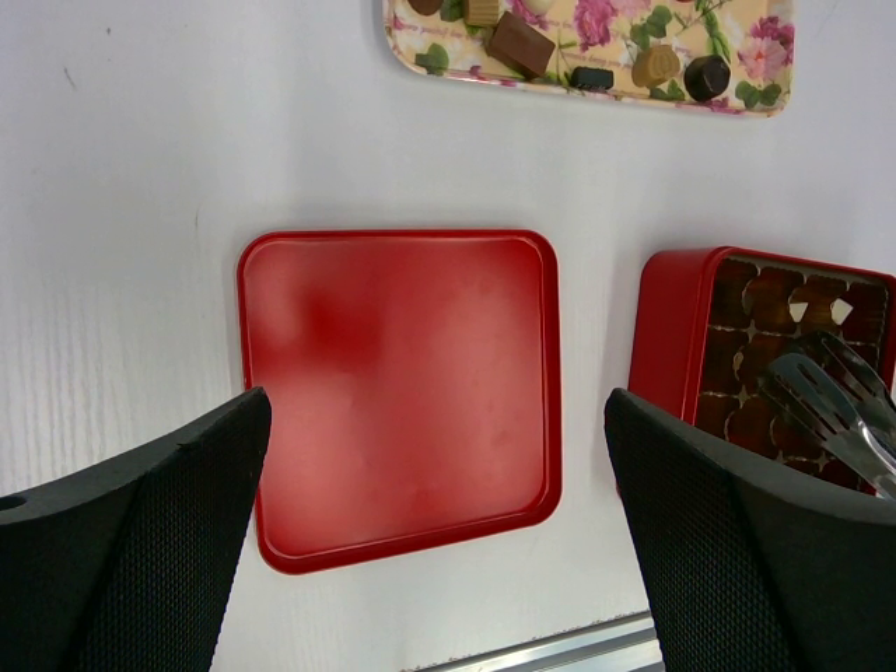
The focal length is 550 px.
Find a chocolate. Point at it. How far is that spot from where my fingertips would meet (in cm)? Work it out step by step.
Where the fingertips would meet: at (436, 406), depth ~ 14.9 cm
Chocolate: at (518, 45), depth ~ 30.8 cm
Forward = object depth - fingertip depth = 30.8 - 14.9 = 15.9 cm
Right of the fingertips ~ 4.2 cm
Down from the fingertips ~ -18.4 cm
Distance = sqrt(forward**2 + right**2 + down**2) = sqrt(15.9**2 + 4.2**2 + (-18.4)**2) = 24.7 cm
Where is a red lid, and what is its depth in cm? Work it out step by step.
Pixel: (402, 349)
Edges: (395, 231), (408, 550)
Apparent size = sqrt((408 - 395)**2 + (550 - 231)**2) = 319 px
True size ~ 18.8 cm
Distance from the camera = focal length * true size / apparent size = 550 * 18.8 / 319 = 32.4 cm
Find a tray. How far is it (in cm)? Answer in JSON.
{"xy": [592, 31], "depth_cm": 33.9}
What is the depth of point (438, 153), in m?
0.316
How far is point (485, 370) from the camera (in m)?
0.337
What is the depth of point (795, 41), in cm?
40.4
